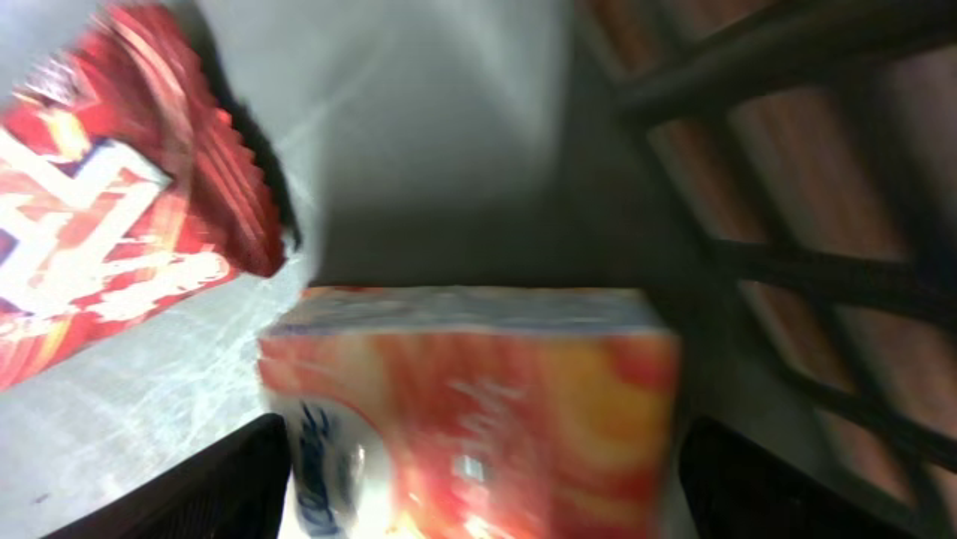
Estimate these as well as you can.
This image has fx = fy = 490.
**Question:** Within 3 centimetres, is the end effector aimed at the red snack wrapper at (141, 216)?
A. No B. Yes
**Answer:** A

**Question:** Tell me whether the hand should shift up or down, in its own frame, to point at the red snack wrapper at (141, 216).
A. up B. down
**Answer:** A

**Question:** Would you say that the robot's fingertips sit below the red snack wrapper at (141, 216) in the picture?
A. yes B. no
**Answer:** A

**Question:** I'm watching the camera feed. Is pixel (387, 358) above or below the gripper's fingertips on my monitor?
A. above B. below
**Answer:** A

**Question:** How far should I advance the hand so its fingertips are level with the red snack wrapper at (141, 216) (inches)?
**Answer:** 0.3 inches

